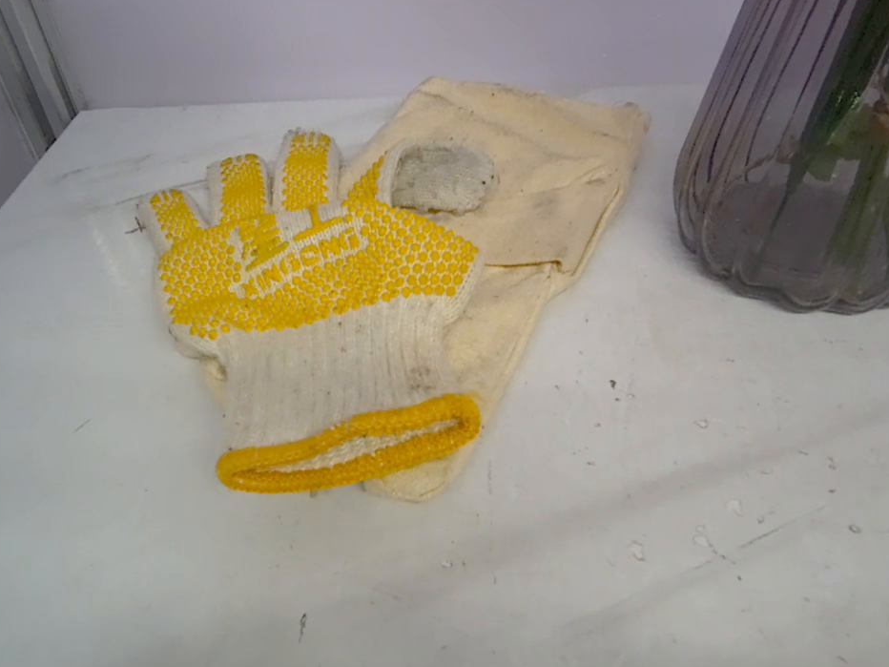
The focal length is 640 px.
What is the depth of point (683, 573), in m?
0.177
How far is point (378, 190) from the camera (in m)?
0.267
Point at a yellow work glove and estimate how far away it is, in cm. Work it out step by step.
Pixel: (318, 292)
Opposite edges: (192, 351), (475, 259)
Size in pixels = √((475 - 192)² + (351 - 259)²) = 298 px
Actual size ≈ 10.1 cm
Distance = focal length × actual size / size in pixels = 640 × 10.1 / 298 = 21.7 cm
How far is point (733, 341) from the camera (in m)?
0.231
